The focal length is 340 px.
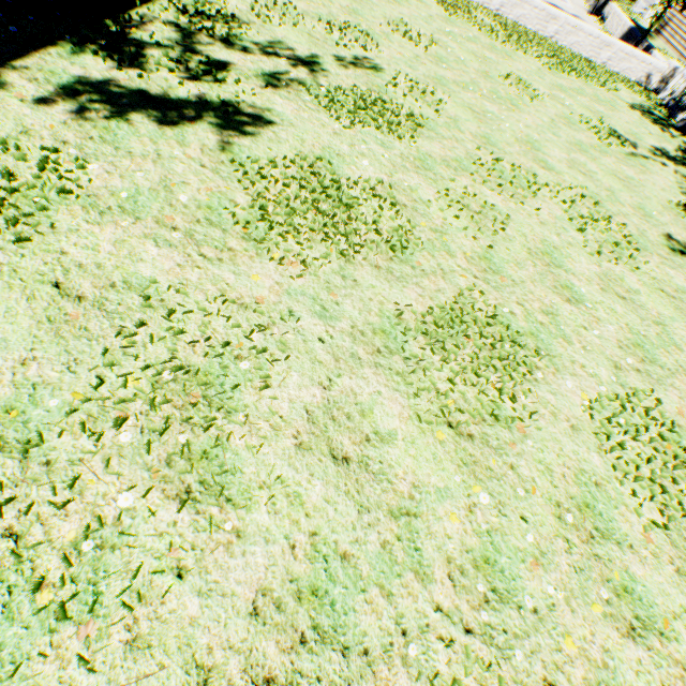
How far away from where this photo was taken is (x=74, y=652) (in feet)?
6.72

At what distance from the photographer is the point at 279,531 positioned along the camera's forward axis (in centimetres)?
266

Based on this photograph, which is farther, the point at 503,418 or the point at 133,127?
the point at 133,127

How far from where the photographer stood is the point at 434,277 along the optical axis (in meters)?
4.68

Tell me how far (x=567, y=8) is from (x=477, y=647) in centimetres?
3047

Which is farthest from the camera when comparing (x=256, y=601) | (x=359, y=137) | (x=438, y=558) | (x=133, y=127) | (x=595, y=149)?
(x=595, y=149)

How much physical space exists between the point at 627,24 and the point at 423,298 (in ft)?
82.4

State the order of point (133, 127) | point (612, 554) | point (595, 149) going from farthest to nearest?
point (595, 149) > point (133, 127) > point (612, 554)

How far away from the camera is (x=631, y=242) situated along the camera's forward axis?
22.5 feet

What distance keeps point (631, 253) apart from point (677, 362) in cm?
236

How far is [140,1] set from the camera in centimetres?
630

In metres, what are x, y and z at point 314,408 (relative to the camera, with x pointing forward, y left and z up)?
(3.24, 0.27, -0.62)

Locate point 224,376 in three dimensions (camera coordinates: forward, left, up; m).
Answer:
(3.16, 1.09, -0.31)

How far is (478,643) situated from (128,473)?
2.98 metres

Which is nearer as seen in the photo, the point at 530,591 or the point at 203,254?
the point at 530,591

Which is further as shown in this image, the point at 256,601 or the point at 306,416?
the point at 306,416

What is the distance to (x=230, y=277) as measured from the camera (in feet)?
12.3

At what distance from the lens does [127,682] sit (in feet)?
6.72

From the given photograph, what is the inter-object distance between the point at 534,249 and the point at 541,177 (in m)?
2.66

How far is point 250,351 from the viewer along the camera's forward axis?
336 centimetres

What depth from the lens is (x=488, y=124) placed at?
7.90m

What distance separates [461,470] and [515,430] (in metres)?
0.89

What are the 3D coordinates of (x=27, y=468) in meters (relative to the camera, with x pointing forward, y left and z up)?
(2.42, 2.23, -0.89)
